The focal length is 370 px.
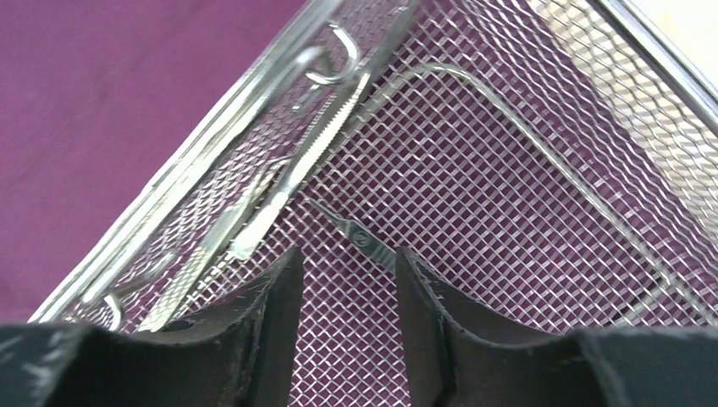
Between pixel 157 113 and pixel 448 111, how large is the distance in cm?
13.9

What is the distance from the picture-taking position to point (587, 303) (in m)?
0.17

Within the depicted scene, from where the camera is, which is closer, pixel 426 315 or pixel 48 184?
pixel 426 315

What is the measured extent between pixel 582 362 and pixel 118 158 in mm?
203

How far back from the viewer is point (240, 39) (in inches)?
6.70

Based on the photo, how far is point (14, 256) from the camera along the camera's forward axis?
184 millimetres

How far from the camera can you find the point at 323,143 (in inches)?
6.39

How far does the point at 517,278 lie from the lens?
0.570 feet

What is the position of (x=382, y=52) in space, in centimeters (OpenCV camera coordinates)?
(1.0, -6.8, 16.3)

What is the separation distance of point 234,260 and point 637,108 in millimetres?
194

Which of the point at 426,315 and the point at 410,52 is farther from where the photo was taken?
the point at 410,52

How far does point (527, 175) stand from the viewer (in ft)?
0.55

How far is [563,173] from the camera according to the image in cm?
16.8

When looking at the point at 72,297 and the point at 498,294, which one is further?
the point at 498,294

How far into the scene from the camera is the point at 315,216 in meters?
0.18

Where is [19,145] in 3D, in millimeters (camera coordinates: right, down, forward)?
(-169, -30, 179)

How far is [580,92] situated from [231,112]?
15.1 cm
